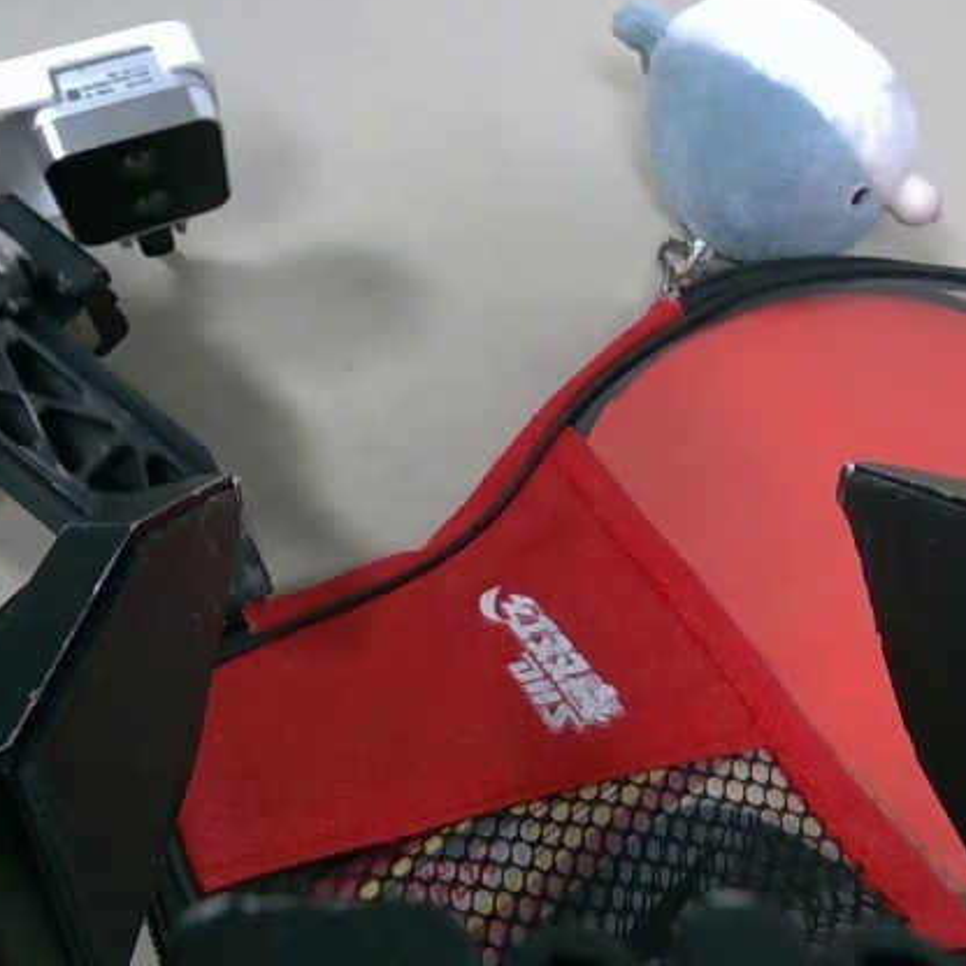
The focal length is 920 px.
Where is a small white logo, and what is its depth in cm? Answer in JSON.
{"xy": [553, 683], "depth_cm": 18.3}
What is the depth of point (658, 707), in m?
0.180
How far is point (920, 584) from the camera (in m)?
0.087
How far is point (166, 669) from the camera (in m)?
0.079
